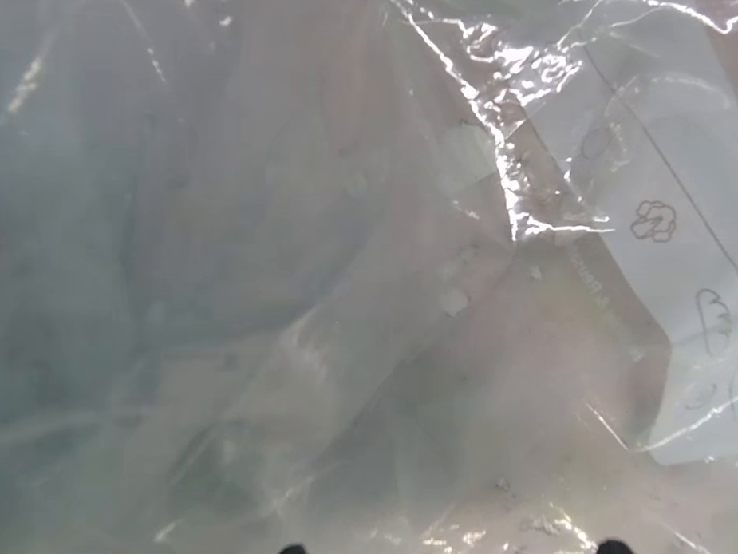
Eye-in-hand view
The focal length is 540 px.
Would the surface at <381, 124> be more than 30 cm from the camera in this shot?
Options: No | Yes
No
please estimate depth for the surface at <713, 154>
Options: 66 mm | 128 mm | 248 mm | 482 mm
128 mm
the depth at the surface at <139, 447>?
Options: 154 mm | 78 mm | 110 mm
154 mm
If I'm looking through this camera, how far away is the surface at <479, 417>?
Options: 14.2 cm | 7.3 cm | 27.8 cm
14.2 cm
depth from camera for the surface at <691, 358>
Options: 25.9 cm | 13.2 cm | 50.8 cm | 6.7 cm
13.2 cm
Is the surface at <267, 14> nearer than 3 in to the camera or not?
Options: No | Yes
No
